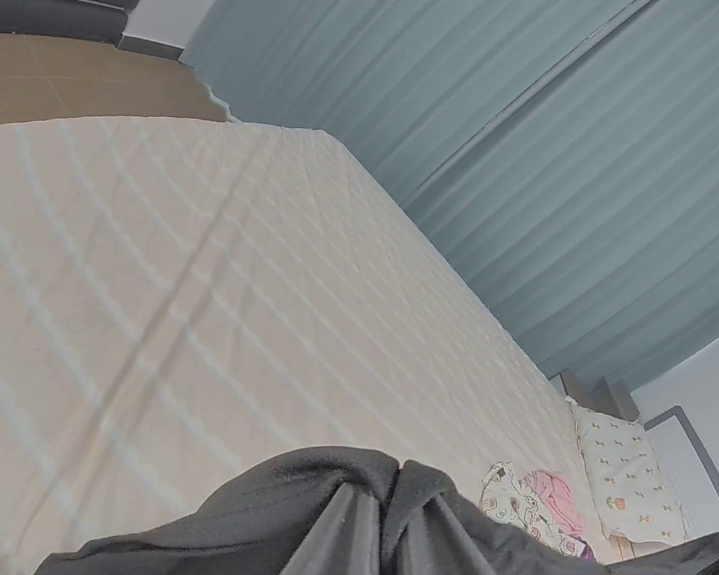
What's the camera depth reading for the surface at (92, 452)?
Answer: Around 0.26 metres.
How far does the camera sit from the surface at (680, 189)?
Answer: Around 1.19 metres.
Work out whether the surface at (444, 73) or the surface at (217, 394) is the more distant one.
Answer: The surface at (444, 73).
Estimate, in the real 3D scene, the distance from the surface at (92, 452) to the surface at (498, 234).
Answer: Around 1.67 metres.
